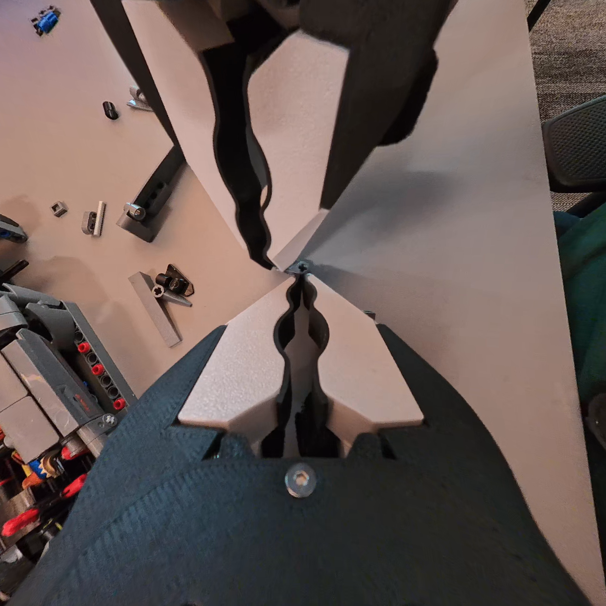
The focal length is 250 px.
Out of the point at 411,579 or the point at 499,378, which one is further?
the point at 499,378

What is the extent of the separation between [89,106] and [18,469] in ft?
0.767

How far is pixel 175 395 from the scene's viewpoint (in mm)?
69

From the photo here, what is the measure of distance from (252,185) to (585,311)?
192mm

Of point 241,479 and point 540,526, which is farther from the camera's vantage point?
point 540,526

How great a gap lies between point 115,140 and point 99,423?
0.186 meters

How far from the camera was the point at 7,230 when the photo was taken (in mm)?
160

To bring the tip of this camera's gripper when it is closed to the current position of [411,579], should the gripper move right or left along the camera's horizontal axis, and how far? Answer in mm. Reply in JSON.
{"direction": "right", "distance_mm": 16}

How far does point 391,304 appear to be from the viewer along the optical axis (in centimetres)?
14.9

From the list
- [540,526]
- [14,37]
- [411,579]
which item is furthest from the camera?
[14,37]

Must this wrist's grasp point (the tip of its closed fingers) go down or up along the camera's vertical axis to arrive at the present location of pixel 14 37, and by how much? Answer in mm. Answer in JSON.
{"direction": "up", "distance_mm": 196}

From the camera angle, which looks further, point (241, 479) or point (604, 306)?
point (604, 306)

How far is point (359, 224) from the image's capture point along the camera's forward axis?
0.158 meters

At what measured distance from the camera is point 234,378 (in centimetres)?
7.4

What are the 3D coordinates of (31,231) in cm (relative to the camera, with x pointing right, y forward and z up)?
(-18.4, 17.2, 4.9)

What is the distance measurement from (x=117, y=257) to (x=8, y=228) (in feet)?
0.223

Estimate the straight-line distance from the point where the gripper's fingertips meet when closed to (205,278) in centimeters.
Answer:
6.2

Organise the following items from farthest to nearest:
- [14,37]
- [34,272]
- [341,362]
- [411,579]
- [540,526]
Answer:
[14,37] > [34,272] > [540,526] > [341,362] > [411,579]

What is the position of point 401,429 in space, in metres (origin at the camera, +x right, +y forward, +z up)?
(0.024, 0.062, -0.031)

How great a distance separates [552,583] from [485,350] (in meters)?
0.119

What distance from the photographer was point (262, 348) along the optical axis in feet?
0.277

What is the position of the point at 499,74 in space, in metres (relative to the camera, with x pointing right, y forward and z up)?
(0.130, 0.168, 0.151)

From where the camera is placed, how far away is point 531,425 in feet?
0.436

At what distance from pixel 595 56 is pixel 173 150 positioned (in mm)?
1688

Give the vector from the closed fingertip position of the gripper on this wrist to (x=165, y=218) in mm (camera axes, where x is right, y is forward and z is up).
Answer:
(-91, 16, 40)

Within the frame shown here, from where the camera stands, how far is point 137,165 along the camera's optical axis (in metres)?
0.176

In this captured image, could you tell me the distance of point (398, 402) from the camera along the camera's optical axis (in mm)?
68
